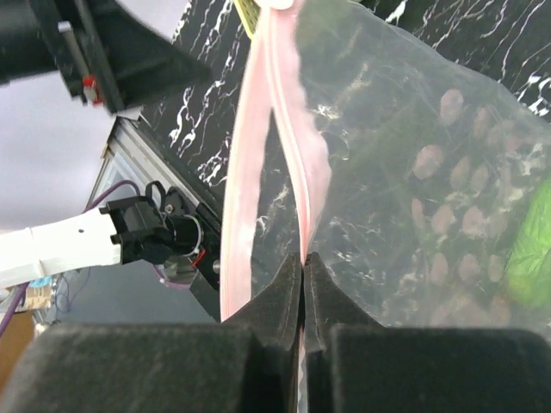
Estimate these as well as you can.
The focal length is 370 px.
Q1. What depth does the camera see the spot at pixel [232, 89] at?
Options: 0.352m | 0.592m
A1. 0.592m

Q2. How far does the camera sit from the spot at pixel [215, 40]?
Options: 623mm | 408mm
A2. 623mm

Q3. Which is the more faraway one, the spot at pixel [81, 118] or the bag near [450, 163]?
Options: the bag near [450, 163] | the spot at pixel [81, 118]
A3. the spot at pixel [81, 118]

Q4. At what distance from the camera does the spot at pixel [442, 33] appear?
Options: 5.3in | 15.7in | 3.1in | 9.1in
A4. 15.7in

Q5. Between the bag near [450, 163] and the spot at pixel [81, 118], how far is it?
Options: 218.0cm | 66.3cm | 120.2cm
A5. 66.3cm

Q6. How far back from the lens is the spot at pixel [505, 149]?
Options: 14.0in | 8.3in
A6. 14.0in

